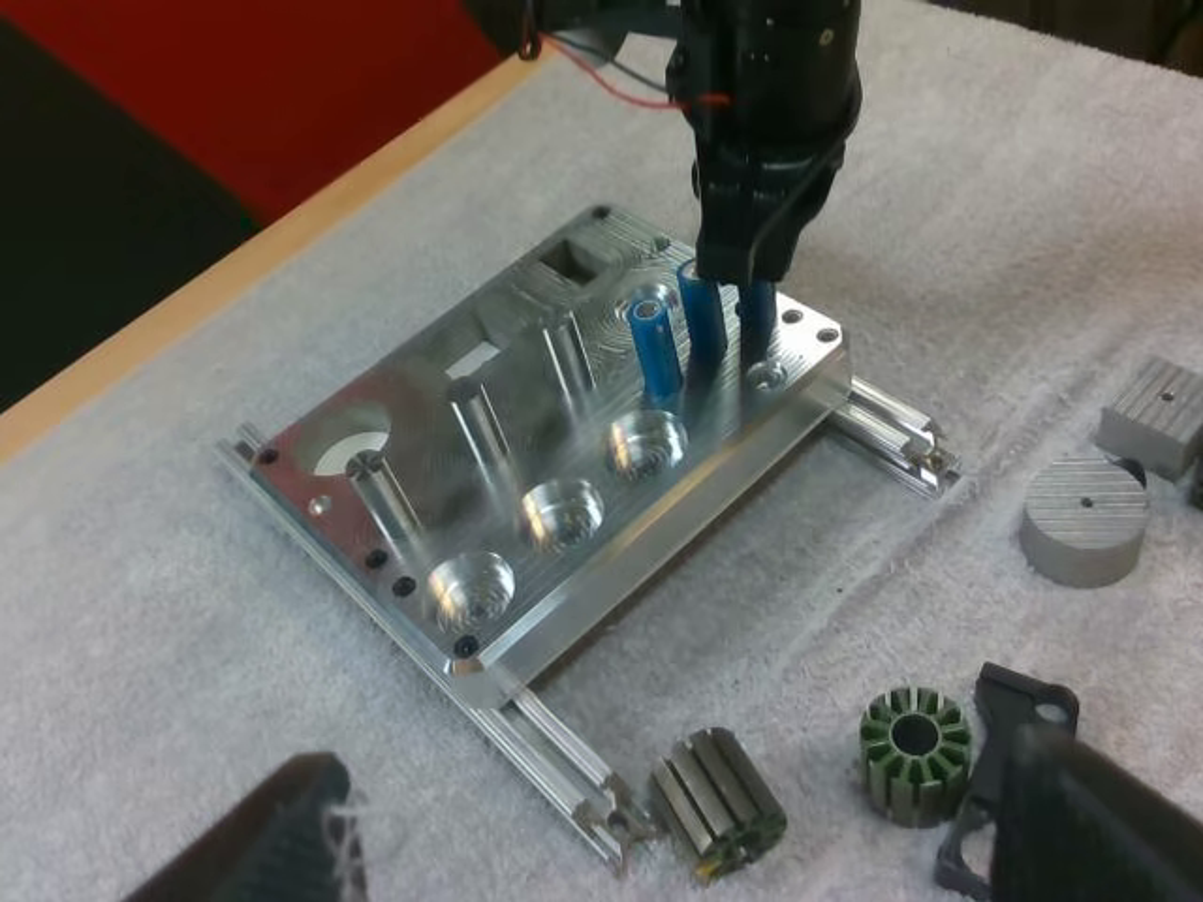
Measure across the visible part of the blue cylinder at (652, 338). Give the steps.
Actual size ≈ 5.0 cm
Opposite edges: (644, 293), (664, 397)
Size in pixels = √((664 − 644)² + (397 − 293)²) = 106 px
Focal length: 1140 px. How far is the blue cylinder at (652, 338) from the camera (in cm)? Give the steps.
Distance = focal length × actual size ÷ size in pixels = 1140 × 5.0 ÷ 106 = 53.8 cm
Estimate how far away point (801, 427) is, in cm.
54.2
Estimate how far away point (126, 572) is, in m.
0.61
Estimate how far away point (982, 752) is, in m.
0.45
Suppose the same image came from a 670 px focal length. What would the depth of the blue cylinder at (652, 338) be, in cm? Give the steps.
Distance = focal length × actual size ÷ size in pixels = 670 × 5.0 ÷ 106 = 31.6 cm
